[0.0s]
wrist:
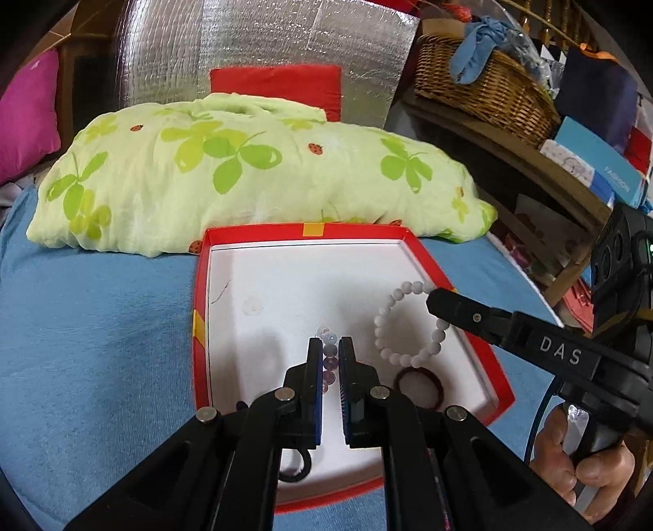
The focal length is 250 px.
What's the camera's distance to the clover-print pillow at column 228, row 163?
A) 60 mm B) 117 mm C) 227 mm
C
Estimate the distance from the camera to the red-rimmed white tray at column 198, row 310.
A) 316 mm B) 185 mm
B
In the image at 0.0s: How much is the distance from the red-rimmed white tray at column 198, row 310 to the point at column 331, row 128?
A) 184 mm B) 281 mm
B
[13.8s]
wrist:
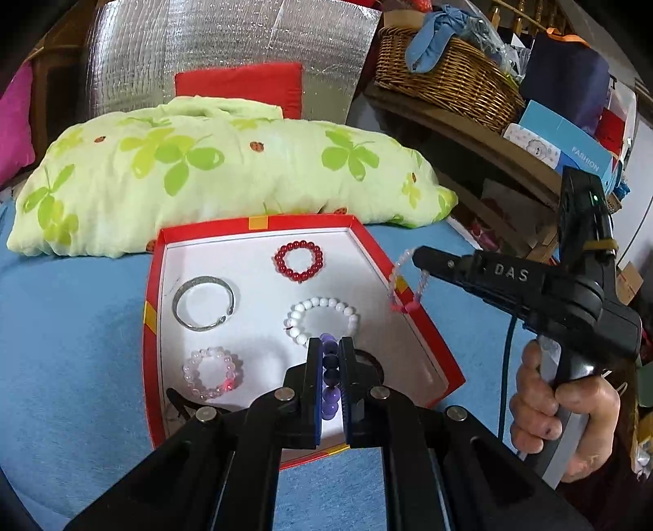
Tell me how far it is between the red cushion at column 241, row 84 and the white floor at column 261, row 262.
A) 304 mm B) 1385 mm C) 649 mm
C
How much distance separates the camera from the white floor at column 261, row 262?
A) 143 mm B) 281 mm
B
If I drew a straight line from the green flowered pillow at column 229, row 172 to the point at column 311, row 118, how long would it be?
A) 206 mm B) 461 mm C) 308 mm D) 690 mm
D
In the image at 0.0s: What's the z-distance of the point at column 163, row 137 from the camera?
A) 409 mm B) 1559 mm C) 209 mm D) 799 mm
C
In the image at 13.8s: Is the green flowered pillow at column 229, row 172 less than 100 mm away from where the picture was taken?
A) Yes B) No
B
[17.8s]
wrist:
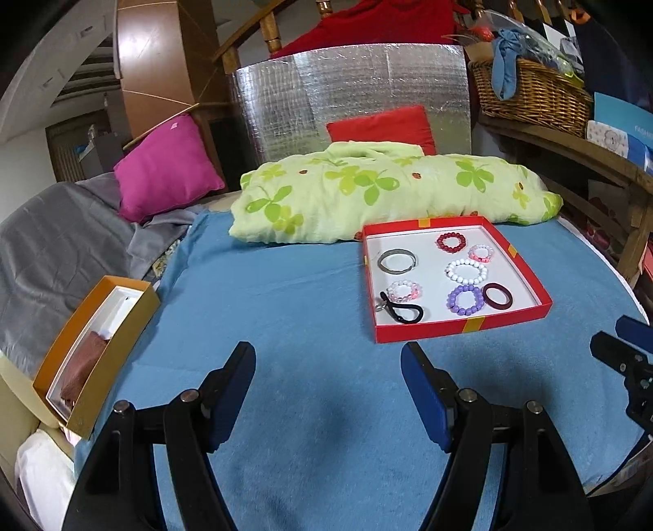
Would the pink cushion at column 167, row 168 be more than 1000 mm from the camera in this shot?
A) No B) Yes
A
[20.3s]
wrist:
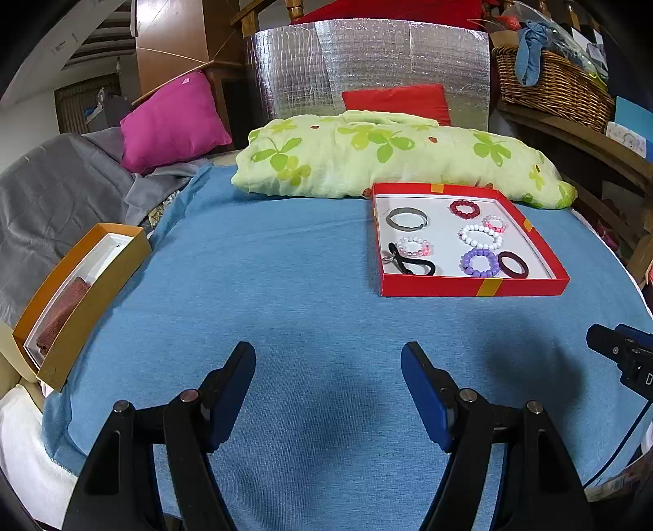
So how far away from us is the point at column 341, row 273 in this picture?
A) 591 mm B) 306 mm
B
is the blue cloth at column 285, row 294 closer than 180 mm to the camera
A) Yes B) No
B
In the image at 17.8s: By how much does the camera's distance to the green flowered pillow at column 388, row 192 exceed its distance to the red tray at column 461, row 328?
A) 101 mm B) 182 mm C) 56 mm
B
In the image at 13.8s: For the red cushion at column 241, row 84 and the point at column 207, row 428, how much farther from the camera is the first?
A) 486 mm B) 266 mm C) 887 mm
A
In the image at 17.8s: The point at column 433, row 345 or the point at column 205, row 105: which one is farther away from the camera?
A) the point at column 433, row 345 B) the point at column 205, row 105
B
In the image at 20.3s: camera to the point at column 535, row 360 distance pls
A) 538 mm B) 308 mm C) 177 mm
C
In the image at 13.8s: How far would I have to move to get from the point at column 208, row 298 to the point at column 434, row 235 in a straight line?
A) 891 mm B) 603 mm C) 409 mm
C
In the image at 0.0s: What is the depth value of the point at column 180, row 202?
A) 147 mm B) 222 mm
B
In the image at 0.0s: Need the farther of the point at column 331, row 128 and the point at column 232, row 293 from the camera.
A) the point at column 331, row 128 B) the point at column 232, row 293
A
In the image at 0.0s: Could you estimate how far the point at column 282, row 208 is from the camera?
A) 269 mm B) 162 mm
A
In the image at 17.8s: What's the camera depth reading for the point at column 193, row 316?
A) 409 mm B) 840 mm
A
